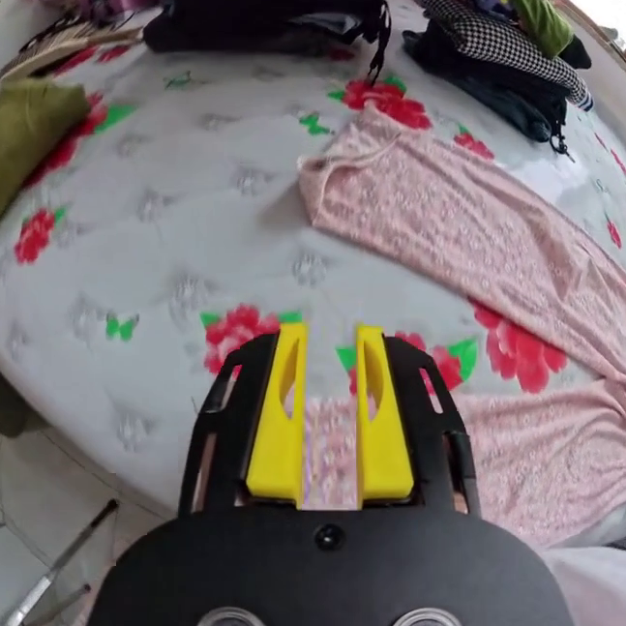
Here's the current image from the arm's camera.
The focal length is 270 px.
The camera sees the surface at (304, 178) at a depth of 30 cm.
Of the surface at (403, 468) and the surface at (337, 165), the more distant from the viewpoint is the surface at (337, 165).
Measured from the camera, the surface at (540, 267) is 32 cm away.
